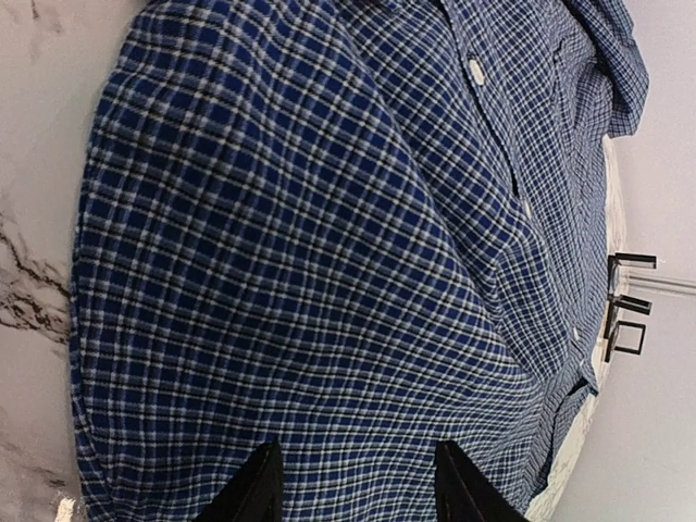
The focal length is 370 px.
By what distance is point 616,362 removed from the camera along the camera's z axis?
766 mm

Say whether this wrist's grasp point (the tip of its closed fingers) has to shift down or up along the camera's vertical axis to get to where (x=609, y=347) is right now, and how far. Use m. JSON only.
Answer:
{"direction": "down", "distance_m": 0.112}

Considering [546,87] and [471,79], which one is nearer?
[471,79]

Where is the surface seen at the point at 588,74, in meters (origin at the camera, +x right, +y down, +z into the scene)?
(0.228, -0.189, 0.274)

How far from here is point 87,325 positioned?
6.8 cm

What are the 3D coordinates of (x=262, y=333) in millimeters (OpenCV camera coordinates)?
(-26, 18, 99)

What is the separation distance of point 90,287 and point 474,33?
0.180 meters

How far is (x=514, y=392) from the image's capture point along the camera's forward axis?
161mm

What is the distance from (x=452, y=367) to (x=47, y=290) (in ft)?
0.440

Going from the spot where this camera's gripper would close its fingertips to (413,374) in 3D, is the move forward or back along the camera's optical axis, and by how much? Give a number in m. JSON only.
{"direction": "forward", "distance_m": 0.038}

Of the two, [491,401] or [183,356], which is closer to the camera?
[183,356]

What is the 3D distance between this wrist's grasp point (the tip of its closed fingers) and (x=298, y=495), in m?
0.037

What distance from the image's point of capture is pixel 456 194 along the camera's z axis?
131mm

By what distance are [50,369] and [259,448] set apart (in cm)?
5.7

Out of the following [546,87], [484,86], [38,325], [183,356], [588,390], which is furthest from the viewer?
[588,390]

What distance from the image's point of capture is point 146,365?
0.258 feet

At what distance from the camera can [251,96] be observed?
80 millimetres

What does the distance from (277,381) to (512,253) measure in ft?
0.347

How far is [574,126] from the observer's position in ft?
0.816

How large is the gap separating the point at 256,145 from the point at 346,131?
0.028 meters

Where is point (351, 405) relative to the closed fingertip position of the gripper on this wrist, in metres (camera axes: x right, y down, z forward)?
(-0.002, -0.006, 0.028)

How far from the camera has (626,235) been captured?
26.63 inches

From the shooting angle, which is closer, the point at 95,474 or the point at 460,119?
the point at 95,474

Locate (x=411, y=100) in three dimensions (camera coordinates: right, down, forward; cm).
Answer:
(2.0, -5.9, 11.9)

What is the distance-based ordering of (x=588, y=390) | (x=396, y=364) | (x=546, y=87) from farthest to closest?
(x=588, y=390) > (x=546, y=87) > (x=396, y=364)

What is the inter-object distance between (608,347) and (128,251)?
2.665 feet

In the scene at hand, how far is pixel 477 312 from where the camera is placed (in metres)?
0.130
